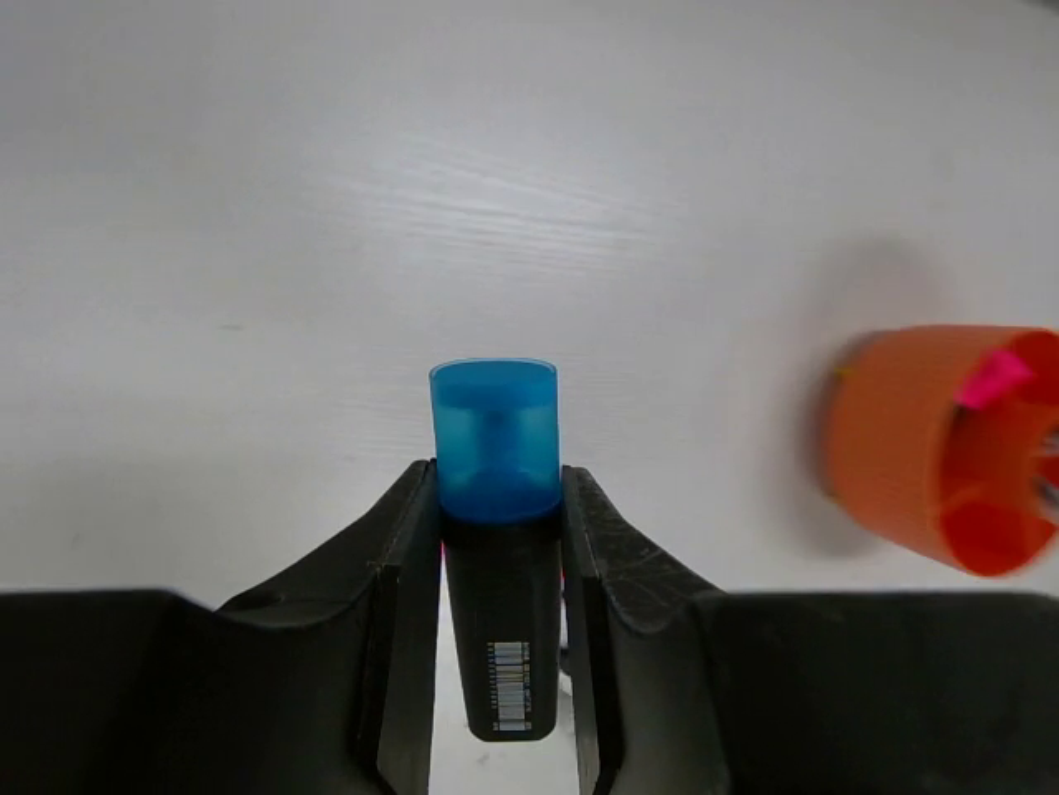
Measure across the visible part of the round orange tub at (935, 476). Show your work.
True span ≈ 13.8 cm
Opposite edges: (940, 327), (940, 560)
Span in the image = 560 − 327 = 233 px
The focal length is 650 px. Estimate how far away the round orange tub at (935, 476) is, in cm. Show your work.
Depth = focal length × true span / span in the image = 650 × 13.8 / 233 = 38.5 cm
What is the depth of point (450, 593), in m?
0.140
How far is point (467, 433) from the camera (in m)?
0.125
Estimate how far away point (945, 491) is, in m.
0.367
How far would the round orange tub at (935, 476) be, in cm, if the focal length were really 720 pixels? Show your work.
Depth = focal length × true span / span in the image = 720 × 13.8 / 233 = 42.6 cm
